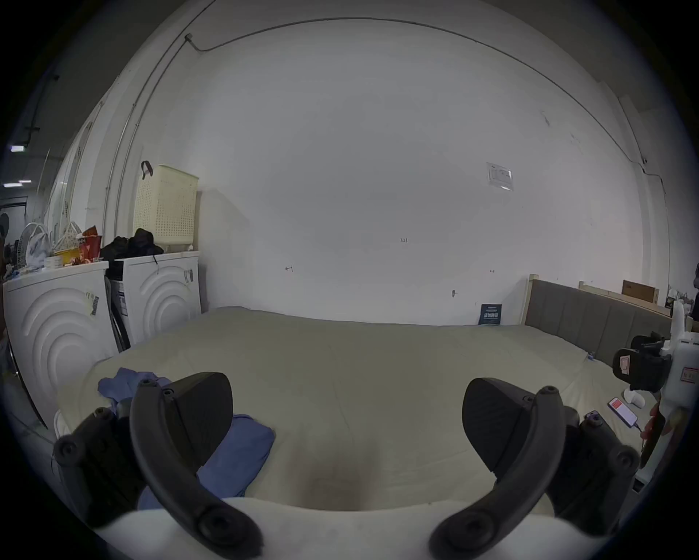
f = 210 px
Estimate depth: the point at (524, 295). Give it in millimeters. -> 1098 millimetres
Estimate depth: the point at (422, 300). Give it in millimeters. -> 1148 millimetres
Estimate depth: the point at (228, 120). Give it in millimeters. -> 1007 millimetres
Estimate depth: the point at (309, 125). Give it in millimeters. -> 1015 millimetres
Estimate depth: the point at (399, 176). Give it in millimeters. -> 1051 millimetres
